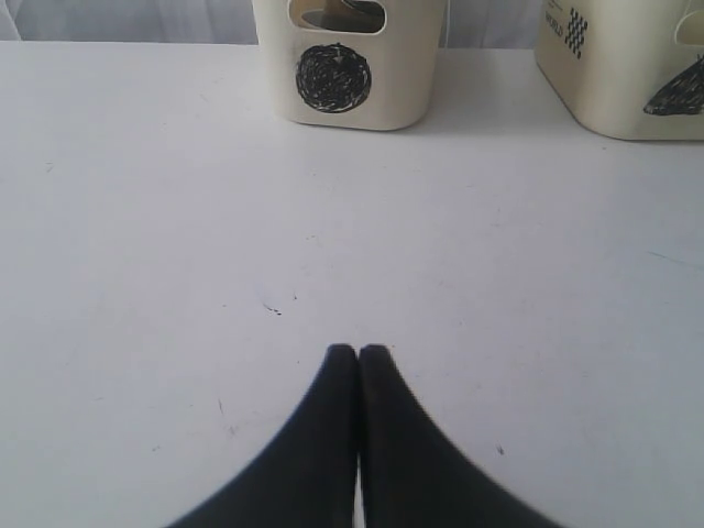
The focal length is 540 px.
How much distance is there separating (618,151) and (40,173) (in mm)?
494

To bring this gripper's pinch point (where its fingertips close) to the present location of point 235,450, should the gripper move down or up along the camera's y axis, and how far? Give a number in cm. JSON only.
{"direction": "down", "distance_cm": 6.7}

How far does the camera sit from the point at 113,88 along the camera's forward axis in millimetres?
572

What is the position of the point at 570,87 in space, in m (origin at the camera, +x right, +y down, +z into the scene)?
(0.209, -0.144, 0.518)

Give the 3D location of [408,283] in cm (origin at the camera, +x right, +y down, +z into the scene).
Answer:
(3.8, 2.8, 35.0)

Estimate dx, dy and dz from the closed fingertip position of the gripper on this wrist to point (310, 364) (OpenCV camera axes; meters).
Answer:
(-0.023, 0.036, 0.176)

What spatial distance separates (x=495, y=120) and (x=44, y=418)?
0.443 meters

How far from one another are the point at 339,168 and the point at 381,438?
1.275ft

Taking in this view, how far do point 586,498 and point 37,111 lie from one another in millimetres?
553

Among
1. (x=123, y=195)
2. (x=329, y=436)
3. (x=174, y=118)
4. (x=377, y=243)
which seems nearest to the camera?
(x=329, y=436)

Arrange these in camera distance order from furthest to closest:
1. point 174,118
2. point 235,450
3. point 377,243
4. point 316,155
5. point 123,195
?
point 174,118 → point 316,155 → point 123,195 → point 377,243 → point 235,450

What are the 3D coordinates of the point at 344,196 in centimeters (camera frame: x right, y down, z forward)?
(-0.4, -3.4, 42.6)

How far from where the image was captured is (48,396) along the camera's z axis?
27.8 cm

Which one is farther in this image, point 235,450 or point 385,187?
point 385,187

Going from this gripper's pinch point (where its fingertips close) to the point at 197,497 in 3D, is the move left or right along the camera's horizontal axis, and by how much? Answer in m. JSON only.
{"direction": "left", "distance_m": 0.068}

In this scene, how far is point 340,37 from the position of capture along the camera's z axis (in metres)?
0.438

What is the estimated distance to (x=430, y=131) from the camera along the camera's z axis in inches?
20.15

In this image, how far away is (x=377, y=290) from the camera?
13.50 inches

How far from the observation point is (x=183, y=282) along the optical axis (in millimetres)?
346

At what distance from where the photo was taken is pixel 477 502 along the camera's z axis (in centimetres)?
6.4

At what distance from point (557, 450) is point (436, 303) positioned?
4.23 inches

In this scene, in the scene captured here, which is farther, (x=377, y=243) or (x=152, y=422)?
(x=377, y=243)

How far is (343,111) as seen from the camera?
1.600ft

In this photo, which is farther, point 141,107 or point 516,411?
point 141,107

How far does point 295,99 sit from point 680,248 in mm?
326

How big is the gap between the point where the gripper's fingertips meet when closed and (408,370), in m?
0.182

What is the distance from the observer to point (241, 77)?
60.0cm
